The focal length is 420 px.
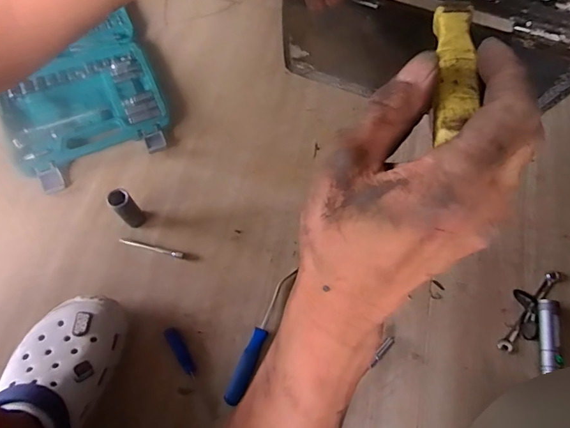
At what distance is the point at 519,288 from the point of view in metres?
0.585

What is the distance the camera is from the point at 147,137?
2.248 feet

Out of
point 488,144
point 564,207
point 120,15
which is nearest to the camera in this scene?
point 488,144

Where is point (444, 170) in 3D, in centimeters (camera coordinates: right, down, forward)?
(6.1, -1.7, 15.5)

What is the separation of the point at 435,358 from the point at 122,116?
1.944ft

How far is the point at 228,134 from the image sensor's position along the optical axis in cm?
70.9

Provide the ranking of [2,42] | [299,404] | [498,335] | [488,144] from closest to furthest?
[488,144]
[299,404]
[2,42]
[498,335]

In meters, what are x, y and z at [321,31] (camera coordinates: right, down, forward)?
(0.031, -0.155, 0.355)

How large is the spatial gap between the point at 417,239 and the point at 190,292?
48.3 cm

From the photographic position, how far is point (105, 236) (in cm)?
63.0

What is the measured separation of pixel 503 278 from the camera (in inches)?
23.21

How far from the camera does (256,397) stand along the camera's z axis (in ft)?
0.715

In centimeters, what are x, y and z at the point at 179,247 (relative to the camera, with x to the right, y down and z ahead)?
(-15.4, 4.9, 62.8)

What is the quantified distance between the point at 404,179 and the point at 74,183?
0.617m

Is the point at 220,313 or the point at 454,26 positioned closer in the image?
the point at 454,26

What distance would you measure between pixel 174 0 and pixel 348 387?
0.815 meters

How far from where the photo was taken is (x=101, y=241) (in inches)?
24.71

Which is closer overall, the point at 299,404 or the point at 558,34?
the point at 299,404

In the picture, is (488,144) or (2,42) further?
(2,42)

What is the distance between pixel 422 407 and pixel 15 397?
0.475m

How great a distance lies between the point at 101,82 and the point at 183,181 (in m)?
0.222

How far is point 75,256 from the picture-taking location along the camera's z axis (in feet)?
2.031

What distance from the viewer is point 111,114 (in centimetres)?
68.5
